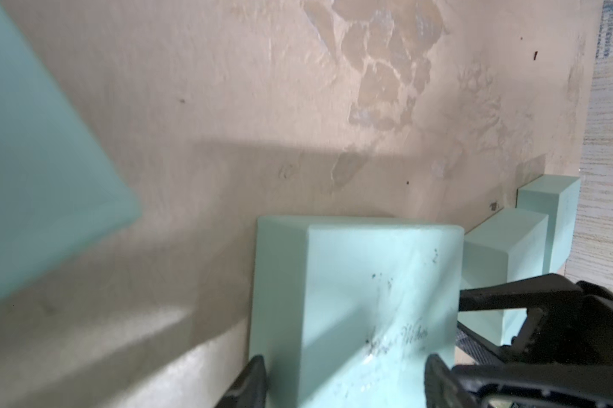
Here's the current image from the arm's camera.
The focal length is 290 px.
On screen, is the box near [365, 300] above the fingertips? Yes.
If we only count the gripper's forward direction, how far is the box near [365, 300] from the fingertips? Looking down the gripper's axis, the fingertips are behind the box near [365, 300] by 0.4 in.
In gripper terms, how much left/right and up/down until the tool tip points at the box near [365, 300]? To aim the arm at the box near [365, 300], jog it 0.2 in to the right and 0.6 in up.
